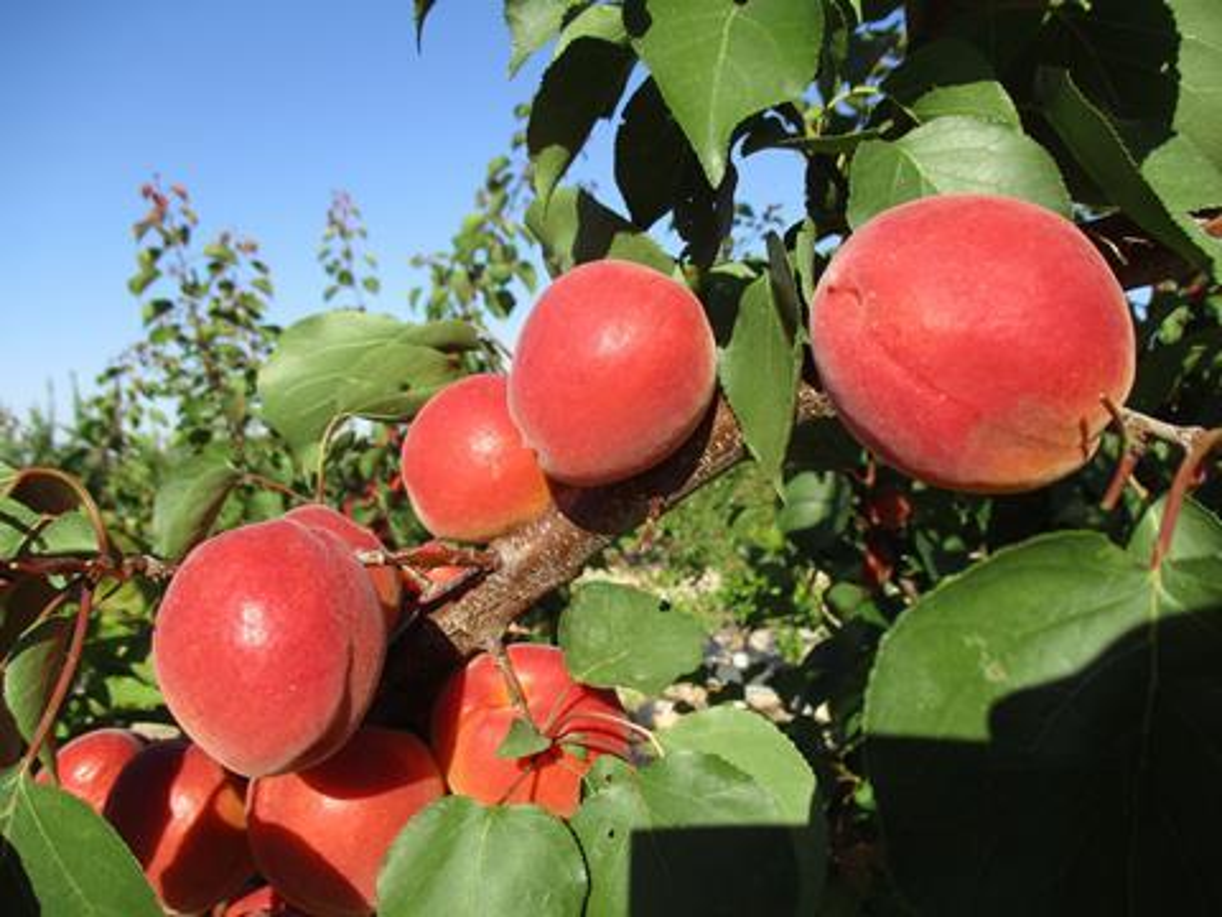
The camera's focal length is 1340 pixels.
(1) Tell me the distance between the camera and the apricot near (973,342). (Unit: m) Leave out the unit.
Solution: 0.227
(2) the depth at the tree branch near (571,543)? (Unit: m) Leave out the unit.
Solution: 0.301
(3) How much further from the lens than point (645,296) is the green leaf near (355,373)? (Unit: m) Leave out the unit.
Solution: 0.063
